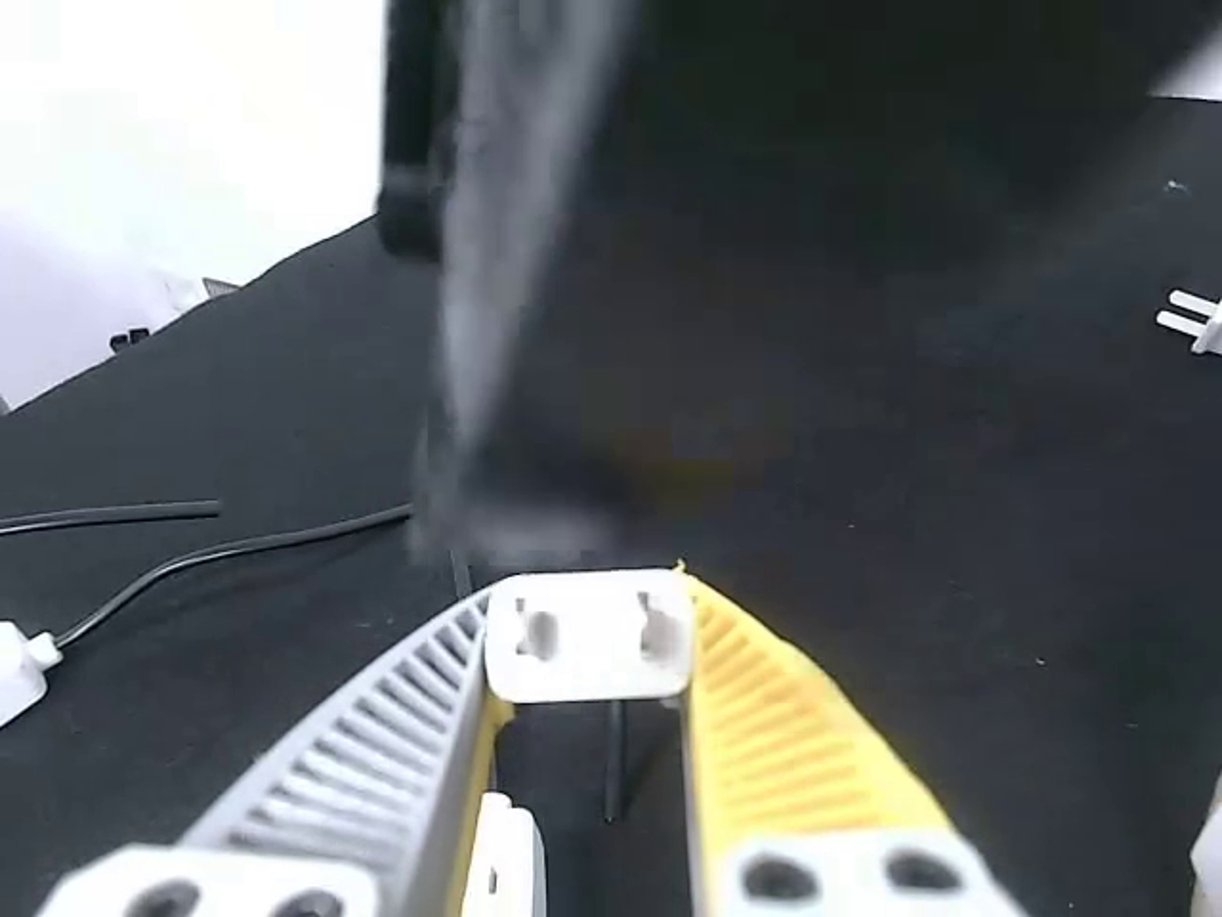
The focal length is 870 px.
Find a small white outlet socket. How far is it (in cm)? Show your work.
Position in the image: (589, 637)
Endpoints: (483, 640), (691, 633)
Size in pixels = √((691 - 483)² + (640 - 633)²) = 208 px
True size ≈ 2.6 cm
Depth = focal length × true size / size in pixels = 870 × 2.6 / 208 = 10.9 cm
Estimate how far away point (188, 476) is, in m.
0.365
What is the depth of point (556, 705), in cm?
24.9
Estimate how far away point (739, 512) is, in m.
0.301
